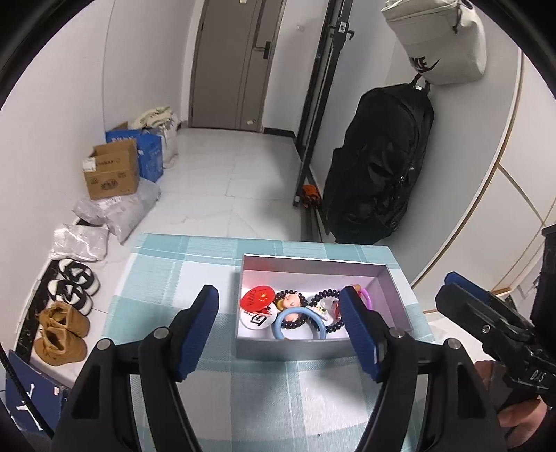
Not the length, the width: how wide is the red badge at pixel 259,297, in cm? 4.2 cm
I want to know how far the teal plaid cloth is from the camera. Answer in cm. 15.9 cm
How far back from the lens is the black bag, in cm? 42.7 cm
